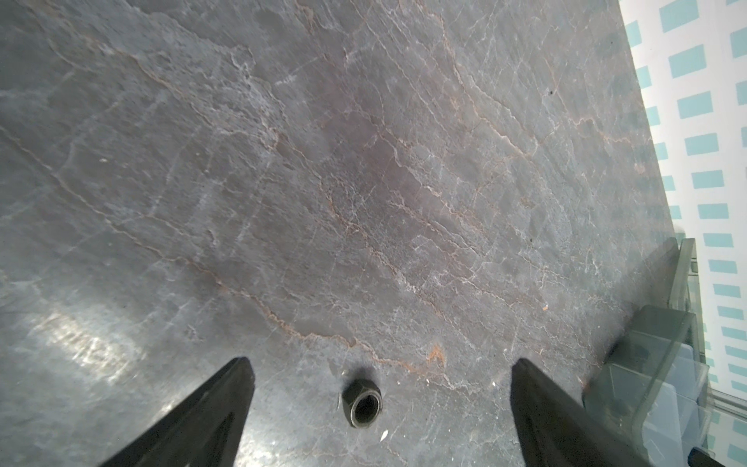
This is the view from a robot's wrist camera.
Q: What's the spacing between the jaw tips and the black nut in cm? Number only.
A: 6.8
